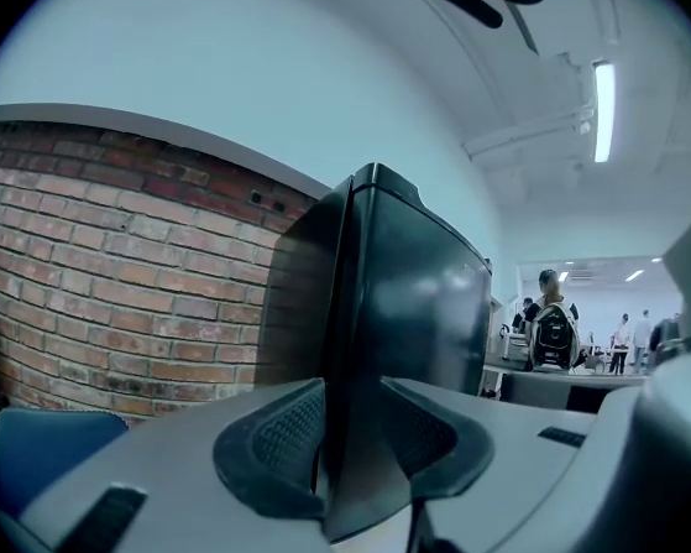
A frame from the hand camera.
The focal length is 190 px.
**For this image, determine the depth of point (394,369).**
About 17.1 cm.

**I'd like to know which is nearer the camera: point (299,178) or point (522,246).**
Point (299,178).

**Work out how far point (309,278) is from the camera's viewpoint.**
About 22.2 cm.

